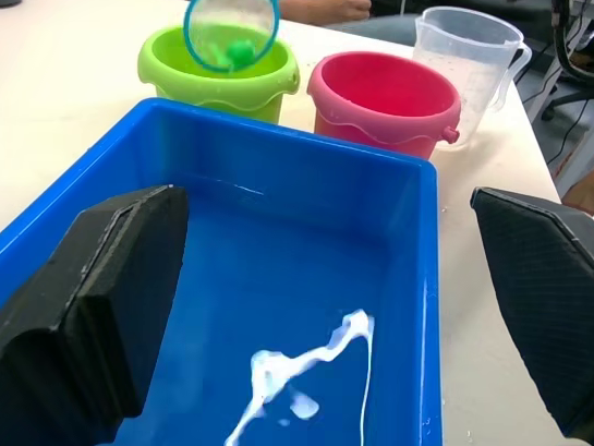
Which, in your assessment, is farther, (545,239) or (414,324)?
(414,324)

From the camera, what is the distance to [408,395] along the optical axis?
16.4cm

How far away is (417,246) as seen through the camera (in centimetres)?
21.7

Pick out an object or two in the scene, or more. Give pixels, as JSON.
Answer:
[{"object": "clear cup", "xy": [468, 56]}]

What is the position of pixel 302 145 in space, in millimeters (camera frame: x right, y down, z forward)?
(4, -50, 274)

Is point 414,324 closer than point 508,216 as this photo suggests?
No

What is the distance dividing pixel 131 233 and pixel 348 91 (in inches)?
12.44

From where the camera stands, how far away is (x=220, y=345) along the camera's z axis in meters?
0.23

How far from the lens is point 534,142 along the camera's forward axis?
47.6 cm

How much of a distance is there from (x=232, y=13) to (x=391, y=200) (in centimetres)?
18.5

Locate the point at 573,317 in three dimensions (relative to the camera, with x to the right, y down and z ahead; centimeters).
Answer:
(4.3, 1.5, 6.5)

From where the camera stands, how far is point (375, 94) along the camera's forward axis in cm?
36.8

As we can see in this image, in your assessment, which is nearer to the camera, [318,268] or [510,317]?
[510,317]

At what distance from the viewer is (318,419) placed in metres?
0.21

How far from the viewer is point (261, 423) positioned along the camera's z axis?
0.661ft

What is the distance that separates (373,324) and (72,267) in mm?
206

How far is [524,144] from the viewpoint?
0.47 meters

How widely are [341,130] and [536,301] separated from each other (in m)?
0.22
